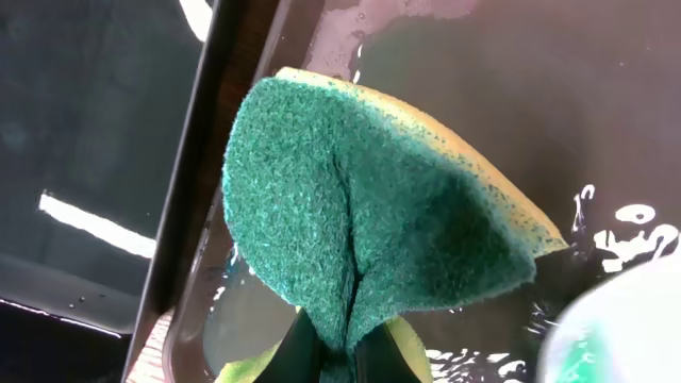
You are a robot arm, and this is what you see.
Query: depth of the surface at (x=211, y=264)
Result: about 0.153 m
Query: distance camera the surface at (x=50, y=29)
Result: about 0.136 m
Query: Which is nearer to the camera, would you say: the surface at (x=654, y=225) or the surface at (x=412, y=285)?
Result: the surface at (x=412, y=285)
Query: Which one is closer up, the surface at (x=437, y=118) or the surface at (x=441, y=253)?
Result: the surface at (x=441, y=253)
